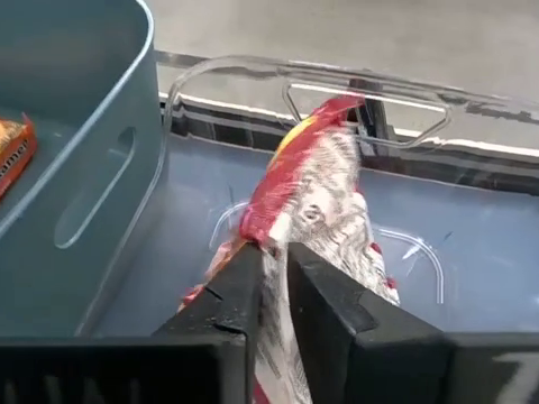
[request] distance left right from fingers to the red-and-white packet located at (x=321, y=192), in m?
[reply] From here, 0.015 m to the right.
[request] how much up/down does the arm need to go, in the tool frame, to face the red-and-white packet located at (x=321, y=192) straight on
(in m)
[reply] Just 0.014 m up.
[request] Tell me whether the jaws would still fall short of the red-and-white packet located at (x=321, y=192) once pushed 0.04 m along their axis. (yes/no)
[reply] No
